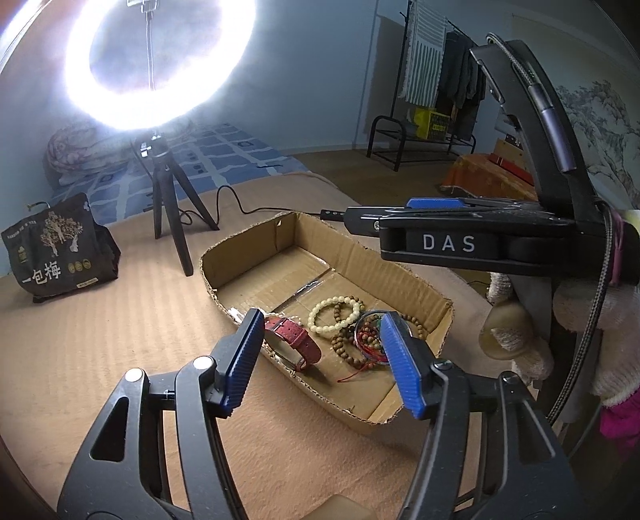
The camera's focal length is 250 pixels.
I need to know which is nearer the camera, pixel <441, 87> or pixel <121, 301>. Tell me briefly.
Of pixel <441, 87> and pixel <121, 301>, the shallower in depth is pixel <121, 301>.
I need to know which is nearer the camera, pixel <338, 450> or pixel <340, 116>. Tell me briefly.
Of pixel <338, 450> and pixel <340, 116>, the shallower in depth is pixel <338, 450>.
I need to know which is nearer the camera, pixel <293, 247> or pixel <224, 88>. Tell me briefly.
Of pixel <293, 247> and pixel <224, 88>, the shallower in depth is pixel <293, 247>.
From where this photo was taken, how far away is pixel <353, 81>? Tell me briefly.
Relative to the camera, pixel <353, 81> sits at a depth of 162.5 cm.
